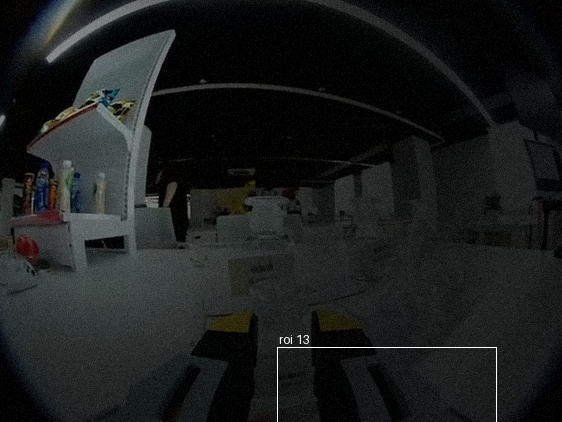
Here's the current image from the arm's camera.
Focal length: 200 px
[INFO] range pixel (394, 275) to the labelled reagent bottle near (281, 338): 0.1 meters
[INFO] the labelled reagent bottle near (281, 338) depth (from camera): 0.1 meters
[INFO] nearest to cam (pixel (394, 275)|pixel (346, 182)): pixel (394, 275)
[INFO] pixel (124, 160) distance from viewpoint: 0.6 meters
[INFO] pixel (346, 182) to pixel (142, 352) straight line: 5.8 meters
